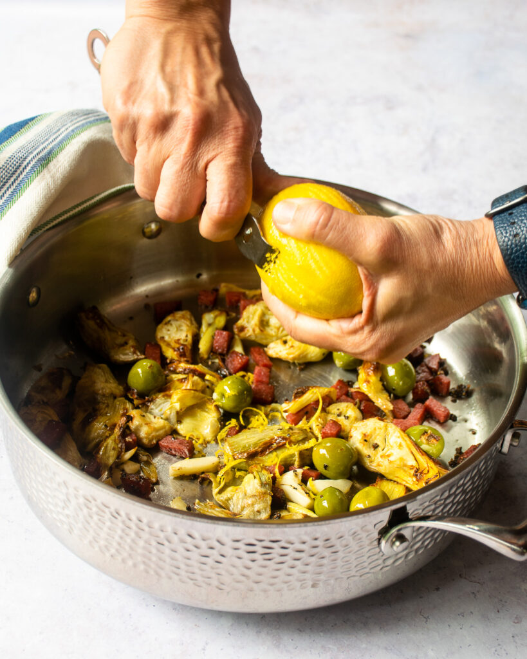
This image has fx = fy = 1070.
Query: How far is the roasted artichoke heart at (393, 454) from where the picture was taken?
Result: roughly 60.3 centimeters
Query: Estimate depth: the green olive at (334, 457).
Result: roughly 60.1 centimeters
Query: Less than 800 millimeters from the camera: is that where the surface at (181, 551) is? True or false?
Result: true
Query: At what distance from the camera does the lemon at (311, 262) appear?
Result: roughly 54.2 centimeters
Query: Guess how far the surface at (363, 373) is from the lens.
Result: roughly 67.6 centimeters
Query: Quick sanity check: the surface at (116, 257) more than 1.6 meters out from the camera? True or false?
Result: false
